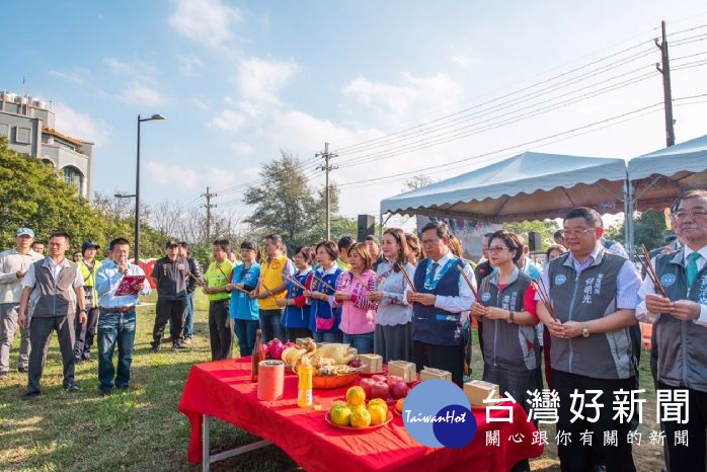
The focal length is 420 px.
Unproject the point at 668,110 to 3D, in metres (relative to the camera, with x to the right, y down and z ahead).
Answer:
(7.78, -3.09, 10.35)

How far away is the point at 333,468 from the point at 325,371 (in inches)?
24.7

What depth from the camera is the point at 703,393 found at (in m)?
1.76

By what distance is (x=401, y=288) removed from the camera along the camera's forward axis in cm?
317

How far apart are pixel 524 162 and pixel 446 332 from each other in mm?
3588

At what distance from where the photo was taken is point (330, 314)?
12.6 feet

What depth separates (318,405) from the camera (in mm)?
1740

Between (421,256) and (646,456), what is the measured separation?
2052 mm

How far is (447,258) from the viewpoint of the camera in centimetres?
282

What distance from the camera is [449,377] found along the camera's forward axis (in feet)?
6.10

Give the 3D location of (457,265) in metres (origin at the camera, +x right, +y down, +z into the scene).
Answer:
(0.68, 0.20, 2.73)

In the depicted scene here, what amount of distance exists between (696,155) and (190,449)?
4.55 m

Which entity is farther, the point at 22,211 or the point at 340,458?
the point at 22,211

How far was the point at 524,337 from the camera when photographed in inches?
93.2

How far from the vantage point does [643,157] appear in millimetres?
3903

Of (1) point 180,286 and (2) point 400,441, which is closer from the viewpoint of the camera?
(2) point 400,441

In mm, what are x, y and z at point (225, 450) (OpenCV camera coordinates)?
(-880, 1472, 2879)

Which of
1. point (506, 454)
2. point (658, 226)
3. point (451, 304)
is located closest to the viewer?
point (506, 454)

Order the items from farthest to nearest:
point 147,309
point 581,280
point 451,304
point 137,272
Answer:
point 147,309
point 137,272
point 451,304
point 581,280

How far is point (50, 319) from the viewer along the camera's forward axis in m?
4.04

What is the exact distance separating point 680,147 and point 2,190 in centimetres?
1649

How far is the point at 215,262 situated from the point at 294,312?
65.9 inches

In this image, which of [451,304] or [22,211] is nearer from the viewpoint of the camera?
[451,304]
